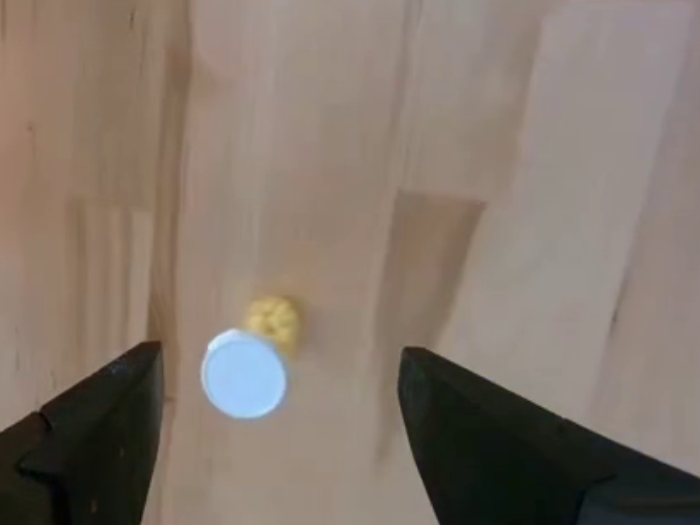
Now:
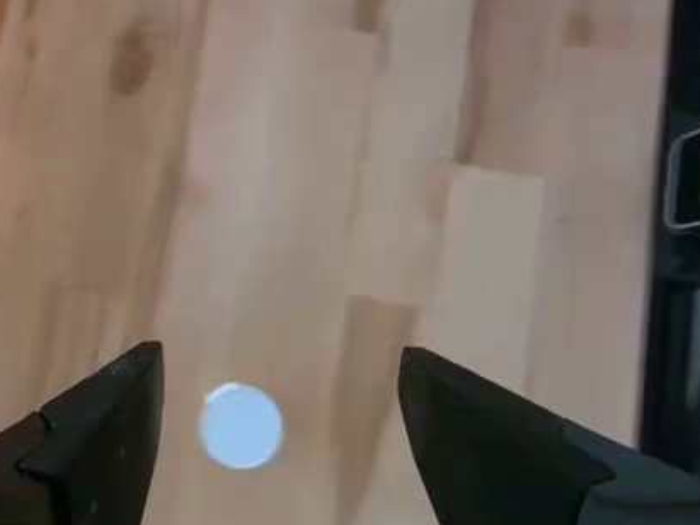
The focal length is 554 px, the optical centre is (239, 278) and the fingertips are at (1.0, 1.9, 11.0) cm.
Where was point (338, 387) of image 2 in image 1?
[382, 302]
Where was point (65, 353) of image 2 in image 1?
[99, 274]
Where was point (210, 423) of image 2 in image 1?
[214, 376]
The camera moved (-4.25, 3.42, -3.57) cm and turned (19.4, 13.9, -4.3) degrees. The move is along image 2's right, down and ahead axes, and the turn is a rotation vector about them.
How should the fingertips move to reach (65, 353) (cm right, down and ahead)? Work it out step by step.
Same point in image 1: (99, 274)
Lens distortion: small
Without the rotation = (99, 274) rotated by (-19.4, -13.9, 4.3) degrees = (-78, 461)
Shift in x = -78 - 65 = -143 px
Pixels from centre = -78 - 239 = -317 px
Depth = (focal length · move right - pixels from centre · move ahead) / shift = (554 · (-4.25) - (-317) · (-3.57)) / (-143) = (-2354.5 - 1131.69) / (-143) = -3486.19 / (-143) = 24.4 cm
Right of the camera = (x - centre x) · depth / focal length = (65 - 239) · 24.4 / 554 = -7.7 cm
Down from the camera = (y - centre y) · depth / focal length = (353 - 278) · 24.4 / 554 = 3.3 cm
Offset = (right, down, depth) - fingertips = (-7.7, 3.3, 24.4) - (1.0, 1.9, 11.0) = (-8.7, 1.4, 13.4) cm
Is that point where the fingertips would close? no
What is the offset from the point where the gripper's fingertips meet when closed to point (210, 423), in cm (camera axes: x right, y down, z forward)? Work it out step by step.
Same point in image 1: (214, 376)
Lens distortion: small
Without the rotation = (214, 376) rotated by (-19.4, -13.9, 4.3) degrees = (44, 593)
Shift in y = 593 - 423 = 170 px
Pixels from centre = 593 - 278 = 315 px
Depth = (focal length · move down - pixels from centre · move ahead) / shift = (554 · 3.42 - 315 · (-3.57)) / 170 = (1894.68 - (-1124.55)) / 170 = 3019.23 / 170 = 17.8 cm
Right of the camera = (x - centre x) · depth / focal length = (210 - 239) · 17.8 / 554 = -0.9 cm
Down from the camera = (y - centre y) · depth / focal length = (423 - 278) · 17.8 / 554 = 4.7 cm
Offset = (right, down, depth) - fingertips = (-0.9, 4.7, 17.8) - (1.0, 1.9, 11.0) = (-1.9, 2.8, 6.8) cm
Is that point where the fingertips would close? no
